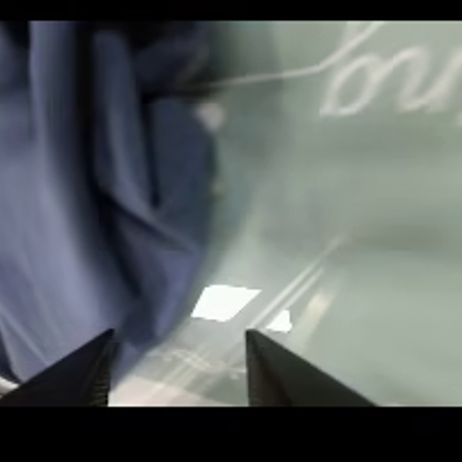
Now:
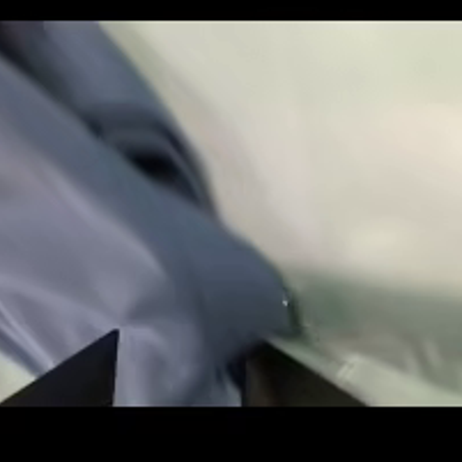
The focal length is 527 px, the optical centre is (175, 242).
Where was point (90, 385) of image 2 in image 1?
on the gripper
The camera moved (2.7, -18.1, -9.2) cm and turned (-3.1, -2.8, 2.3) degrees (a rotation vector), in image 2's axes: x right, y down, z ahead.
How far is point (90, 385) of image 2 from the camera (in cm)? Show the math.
Match in image 1: it moves with the camera, so can't triangulate
Depth by eye ≈ 15.0 cm
